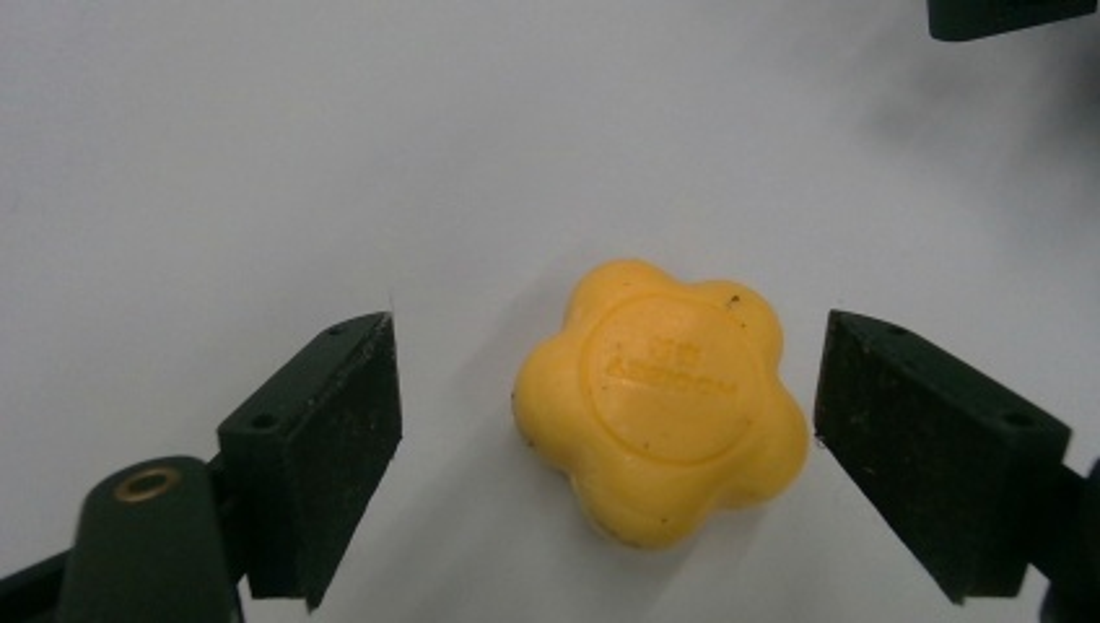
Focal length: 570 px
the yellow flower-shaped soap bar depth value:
0.115 m
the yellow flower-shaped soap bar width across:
0.060 m
